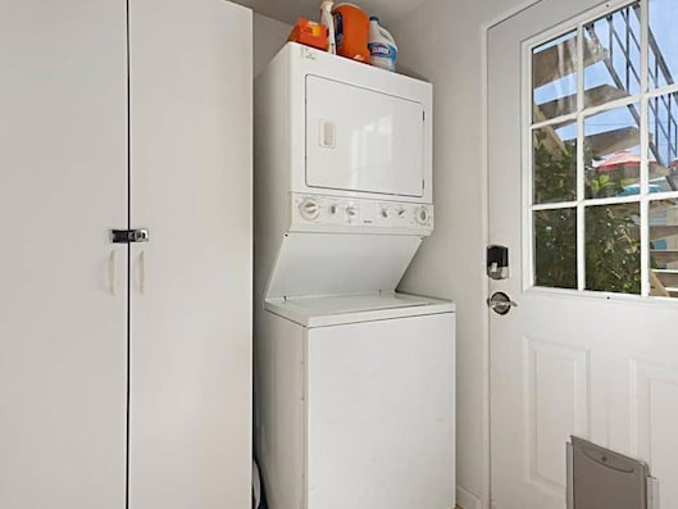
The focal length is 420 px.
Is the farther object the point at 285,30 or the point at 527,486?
the point at 285,30

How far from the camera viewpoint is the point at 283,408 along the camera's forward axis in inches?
66.6

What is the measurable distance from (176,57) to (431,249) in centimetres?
136

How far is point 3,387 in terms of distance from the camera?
1316 millimetres

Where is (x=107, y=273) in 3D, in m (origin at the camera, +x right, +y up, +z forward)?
(-0.76, -0.06, 1.44)

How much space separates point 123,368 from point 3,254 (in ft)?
1.62

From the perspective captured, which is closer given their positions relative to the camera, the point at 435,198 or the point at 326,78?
the point at 326,78

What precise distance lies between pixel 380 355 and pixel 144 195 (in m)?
1.04

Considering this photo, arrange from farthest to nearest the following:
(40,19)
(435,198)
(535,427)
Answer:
(435,198), (535,427), (40,19)

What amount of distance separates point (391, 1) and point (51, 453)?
235 cm

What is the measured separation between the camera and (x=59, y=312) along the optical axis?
1.38 metres

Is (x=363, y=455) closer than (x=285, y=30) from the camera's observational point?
Yes

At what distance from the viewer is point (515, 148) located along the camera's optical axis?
1681 mm

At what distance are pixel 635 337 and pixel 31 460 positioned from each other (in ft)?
6.32

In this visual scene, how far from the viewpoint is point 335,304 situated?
6.02 ft

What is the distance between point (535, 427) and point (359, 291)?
0.98m

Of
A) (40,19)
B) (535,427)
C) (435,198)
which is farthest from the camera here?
(435,198)

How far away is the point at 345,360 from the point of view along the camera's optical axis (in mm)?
1603

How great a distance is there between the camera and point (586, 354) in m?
1.45

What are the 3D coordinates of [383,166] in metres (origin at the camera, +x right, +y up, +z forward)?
(0.20, 0.38, 1.84)

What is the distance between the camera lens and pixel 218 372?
1622mm

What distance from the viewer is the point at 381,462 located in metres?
1.68

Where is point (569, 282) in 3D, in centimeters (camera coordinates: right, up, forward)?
(85, -10, 153)
